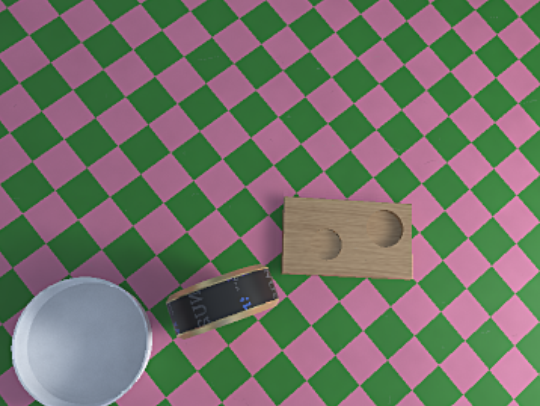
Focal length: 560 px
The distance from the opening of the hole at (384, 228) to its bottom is 0.007 m.
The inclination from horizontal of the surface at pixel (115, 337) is 0°.
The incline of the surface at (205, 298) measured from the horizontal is 16°.
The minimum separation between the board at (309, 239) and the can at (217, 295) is 0.024 m.
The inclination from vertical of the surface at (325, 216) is 90°.
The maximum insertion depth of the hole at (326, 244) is 0.004 m.
